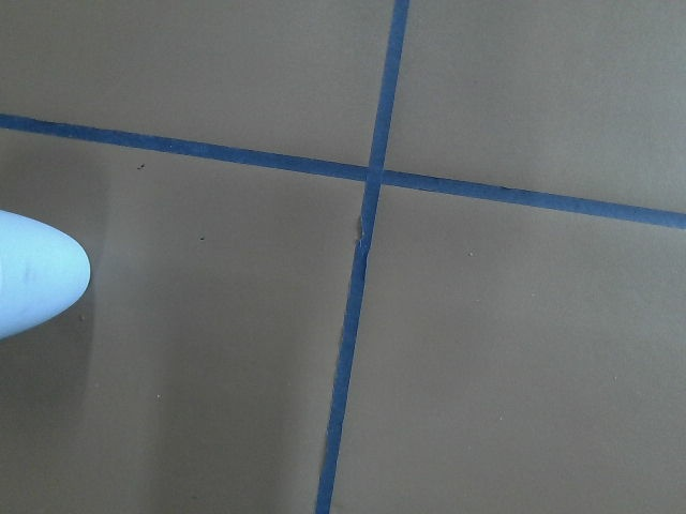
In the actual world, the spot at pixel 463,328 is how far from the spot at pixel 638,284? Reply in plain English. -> approx 5 inches
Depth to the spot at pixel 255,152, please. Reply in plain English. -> The spot at pixel 255,152 sits about 13 inches away.
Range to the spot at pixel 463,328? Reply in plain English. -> Approximately 13 inches.
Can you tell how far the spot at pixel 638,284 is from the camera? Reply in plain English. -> 13 inches from the camera.
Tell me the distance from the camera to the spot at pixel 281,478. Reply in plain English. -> Depth: 13 inches.
